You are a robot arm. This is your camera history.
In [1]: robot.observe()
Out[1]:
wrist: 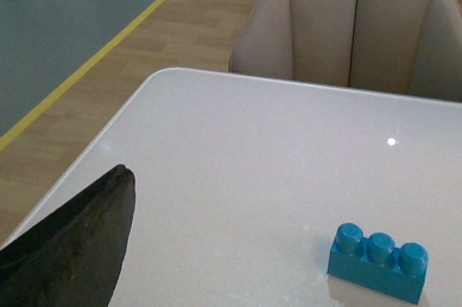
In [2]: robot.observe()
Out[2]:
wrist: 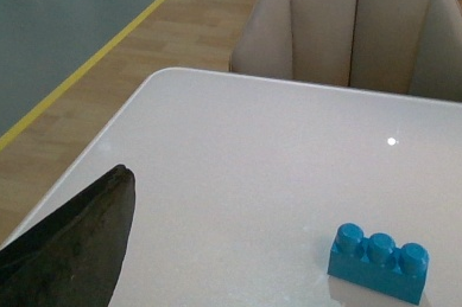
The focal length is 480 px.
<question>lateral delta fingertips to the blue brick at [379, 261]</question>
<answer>3.2 inches right</answer>
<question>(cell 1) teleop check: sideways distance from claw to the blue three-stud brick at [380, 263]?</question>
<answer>3.3 inches right</answer>
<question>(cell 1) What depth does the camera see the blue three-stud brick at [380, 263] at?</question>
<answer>roughly 17.7 inches</answer>
